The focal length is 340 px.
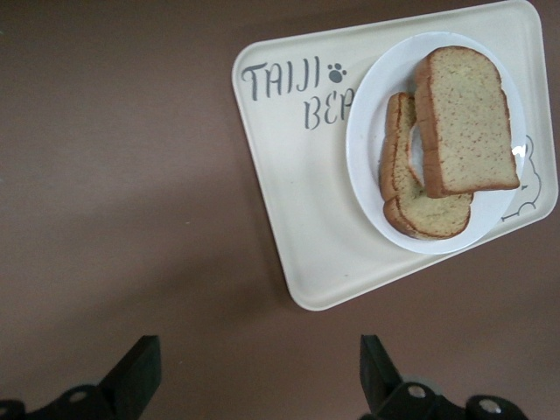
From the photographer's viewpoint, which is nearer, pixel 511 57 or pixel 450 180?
pixel 450 180

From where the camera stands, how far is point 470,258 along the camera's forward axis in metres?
0.42

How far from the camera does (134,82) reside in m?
0.29

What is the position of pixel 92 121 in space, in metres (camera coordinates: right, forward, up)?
(-0.159, 0.282, 0.078)

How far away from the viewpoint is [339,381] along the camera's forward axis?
1.231 feet

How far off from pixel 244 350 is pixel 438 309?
9.38 inches

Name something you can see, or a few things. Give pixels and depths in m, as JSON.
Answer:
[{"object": "top slice", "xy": [465, 118], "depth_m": 0.319}, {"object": "plate", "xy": [367, 157], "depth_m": 0.353}]

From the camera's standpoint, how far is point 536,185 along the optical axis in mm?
435

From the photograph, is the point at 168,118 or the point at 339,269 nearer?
the point at 168,118

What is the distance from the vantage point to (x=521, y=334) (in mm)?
452

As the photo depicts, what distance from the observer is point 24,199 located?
0.892ft

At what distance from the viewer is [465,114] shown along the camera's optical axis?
31.9 centimetres

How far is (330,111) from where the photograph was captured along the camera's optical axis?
34.4cm

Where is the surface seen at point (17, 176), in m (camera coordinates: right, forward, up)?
(-0.213, 0.269, 0.030)

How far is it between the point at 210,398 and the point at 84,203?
220mm

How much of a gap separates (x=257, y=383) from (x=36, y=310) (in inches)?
8.41

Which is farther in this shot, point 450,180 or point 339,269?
point 339,269

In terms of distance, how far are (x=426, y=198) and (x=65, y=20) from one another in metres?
0.36
